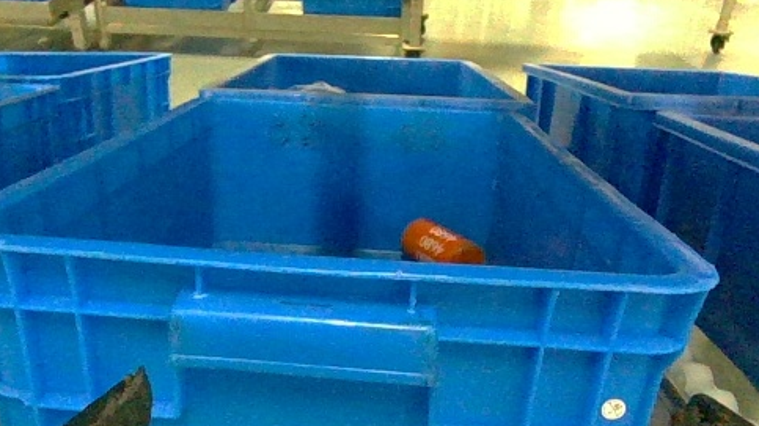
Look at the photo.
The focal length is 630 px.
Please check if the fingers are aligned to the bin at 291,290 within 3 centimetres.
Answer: no
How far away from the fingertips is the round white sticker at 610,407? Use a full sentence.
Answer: The straight-line distance between the gripper tips and the round white sticker at 610,407 is 20.0 centimetres.
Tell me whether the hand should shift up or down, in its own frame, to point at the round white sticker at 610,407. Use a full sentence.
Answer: To aim directly at the round white sticker at 610,407, the end effector must shift, in its own frame, down.
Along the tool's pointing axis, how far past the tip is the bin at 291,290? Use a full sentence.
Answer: Ignoring sideways offset, the bin at 291,290 is ahead of the fingertips along the approach axis by 12.9 centimetres.
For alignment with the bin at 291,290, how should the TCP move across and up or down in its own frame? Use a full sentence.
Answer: To center the bin at 291,290 on the tool axis, the gripper moves 2.6 centimetres left and 6.5 centimetres down.
